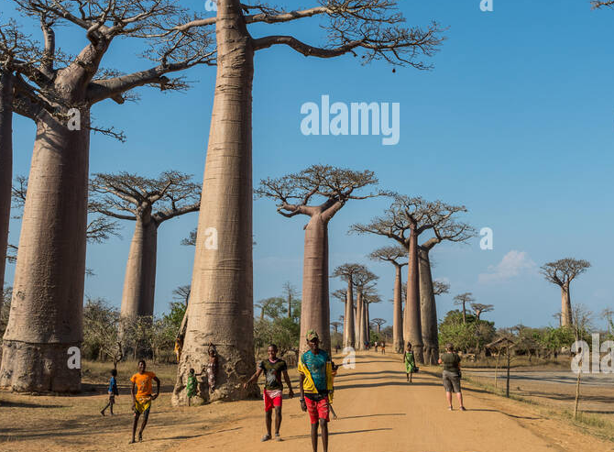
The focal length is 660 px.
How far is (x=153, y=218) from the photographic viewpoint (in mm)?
31362

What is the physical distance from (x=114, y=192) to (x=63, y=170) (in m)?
14.7

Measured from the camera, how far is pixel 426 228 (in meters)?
36.6

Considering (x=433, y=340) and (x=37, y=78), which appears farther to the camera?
(x=433, y=340)

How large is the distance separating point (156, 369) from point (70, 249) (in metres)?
10.4

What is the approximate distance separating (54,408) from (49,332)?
2457mm

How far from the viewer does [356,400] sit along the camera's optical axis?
1326 centimetres

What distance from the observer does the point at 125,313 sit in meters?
30.2

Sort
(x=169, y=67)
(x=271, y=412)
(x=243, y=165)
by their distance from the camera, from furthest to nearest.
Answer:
(x=169, y=67) → (x=243, y=165) → (x=271, y=412)

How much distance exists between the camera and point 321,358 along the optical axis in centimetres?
716

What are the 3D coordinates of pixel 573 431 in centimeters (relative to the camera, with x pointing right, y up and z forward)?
(423, -323, 1055)

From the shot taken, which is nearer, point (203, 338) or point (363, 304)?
point (203, 338)

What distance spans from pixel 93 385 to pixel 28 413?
18.3 feet

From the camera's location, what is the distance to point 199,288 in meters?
14.1

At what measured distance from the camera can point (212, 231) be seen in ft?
46.2

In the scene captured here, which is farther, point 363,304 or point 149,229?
point 363,304

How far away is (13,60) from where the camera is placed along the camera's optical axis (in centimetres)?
1464

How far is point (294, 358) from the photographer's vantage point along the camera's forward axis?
31443 mm

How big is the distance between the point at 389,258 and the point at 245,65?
3145 centimetres

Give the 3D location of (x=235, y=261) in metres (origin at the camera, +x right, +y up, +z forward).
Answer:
(-1.48, -0.72, 14.01)

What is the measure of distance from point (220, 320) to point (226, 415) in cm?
220

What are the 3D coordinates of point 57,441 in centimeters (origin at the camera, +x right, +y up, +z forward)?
(-351, -301, 993)

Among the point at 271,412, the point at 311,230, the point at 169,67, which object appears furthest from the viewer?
the point at 311,230
